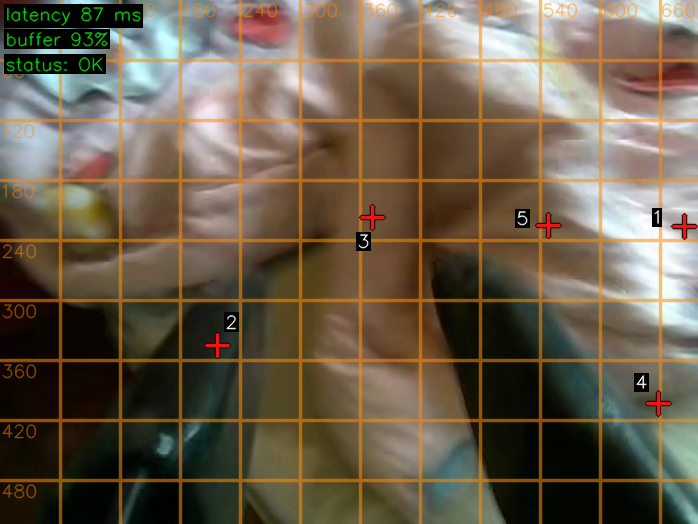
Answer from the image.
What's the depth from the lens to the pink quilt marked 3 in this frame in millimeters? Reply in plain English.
I'd say 238 millimetres.
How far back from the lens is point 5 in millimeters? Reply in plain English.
The depth is 192 millimetres.
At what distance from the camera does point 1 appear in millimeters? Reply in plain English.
Estimated at 264 millimetres.
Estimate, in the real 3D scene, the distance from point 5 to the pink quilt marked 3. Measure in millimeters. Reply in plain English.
89 millimetres
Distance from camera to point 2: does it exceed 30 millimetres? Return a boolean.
true
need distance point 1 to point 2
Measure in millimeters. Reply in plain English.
304 millimetres or so.
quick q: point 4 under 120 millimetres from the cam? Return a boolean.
false
